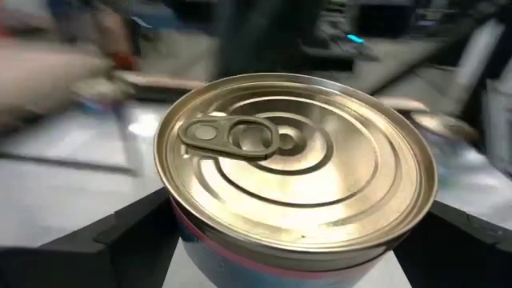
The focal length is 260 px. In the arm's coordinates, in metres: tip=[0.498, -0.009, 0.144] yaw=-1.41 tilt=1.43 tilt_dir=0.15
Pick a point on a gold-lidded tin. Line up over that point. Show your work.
Gold-lidded tin: pixel (296, 160)
Where the gripper would land: (282, 192)
Error right in the image ~ 0.000 m
Error up in the image ~ -0.019 m (as if seen from straight overhead; perspective puts the point's pixel above the landing spot)
Image right, in the arm's axes = (cos(yaw), sin(yaw)) = (cos(-1.41), sin(-1.41)) = (0.160, -0.987)
Image up, in the arm's axes = (-sin(yaw), cos(yaw)) = (0.987, 0.160)
Move = error right * image right + error up * image up = 0.000 * (0.160, -0.987) + (-0.019) * (0.987, 0.160) = (-0.019, -0.003) m
Goal = tip + move = (0.498, -0.009) + (-0.019, -0.003) = (0.479, -0.012) m
Distance to move = sqrt((-0.019)**2 + (-0.003)**2) = 0.019 m
Lined up already (within 0.02 m)? 0.019 < 0.02, so yes
